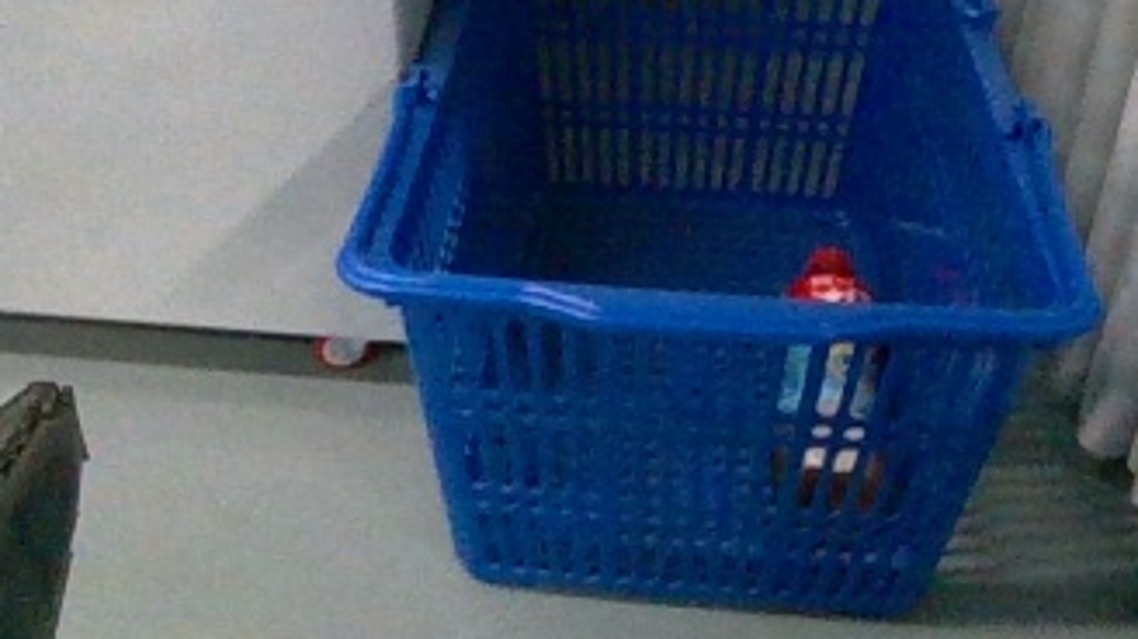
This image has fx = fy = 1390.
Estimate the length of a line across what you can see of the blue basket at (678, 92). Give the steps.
Physical size ≈ 32.9 cm
Edge pixels: (354, 224), (1084, 270)
Apparent size = √((1084 - 354)² + (270 - 224)²) = 731 px
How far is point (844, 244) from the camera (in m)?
0.99
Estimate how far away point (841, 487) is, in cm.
71.7
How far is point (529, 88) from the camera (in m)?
0.97
